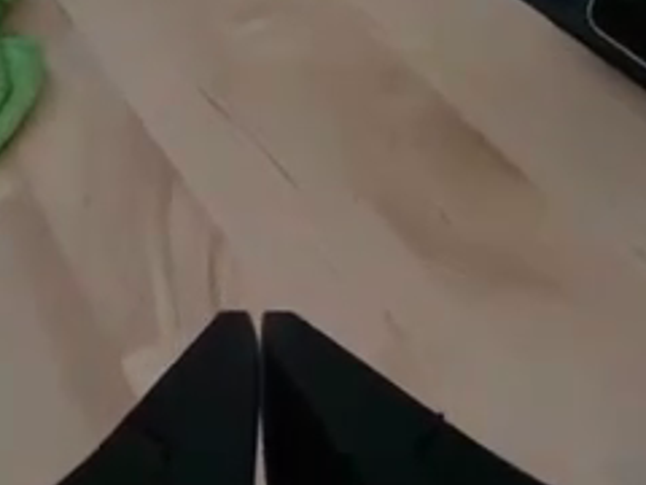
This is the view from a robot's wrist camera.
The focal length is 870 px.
<question>Say the depth of the spot at pixel (410,464). Report lengths in centimetres. Answer in JSON.</question>
<answer>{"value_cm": 6.9}</answer>
<question>Say how far the spot at pixel (22,367) is from the spot at pixel (604,243). Report lengths in centimetres. Answer in JSON.</question>
<answer>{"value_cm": 17.2}</answer>
<question>Nearer to camera: the spot at pixel (22,367), or the spot at pixel (211,9)? Answer in JSON.</question>
<answer>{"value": "spot at pixel (22,367)"}</answer>
<question>Measure how much further back the spot at pixel (294,36) is relative to the spot at pixel (117,402). Report lengths in centimetres. Answer in JSON.</question>
<answer>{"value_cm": 9.8}</answer>
<question>What is the depth value of the spot at pixel (604,243) in centimetres? Answer in JSON.</question>
<answer>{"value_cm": 26.8}</answer>
<question>Less than 20 cm from the camera: is that where the spot at pixel (119,367) is? Answer in JSON.</question>
<answer>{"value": false}</answer>
<question>How far is the spot at pixel (211,9) away from the spot at pixel (294,36) in centimetres? Answer in JSON.</question>
<answer>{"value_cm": 3.9}</answer>
<question>Find the distance between the spot at pixel (410,464) and the spot at pixel (119,367). Report lengths in centimetres. Answer in JSON.</question>
<answer>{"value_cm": 18.5}</answer>
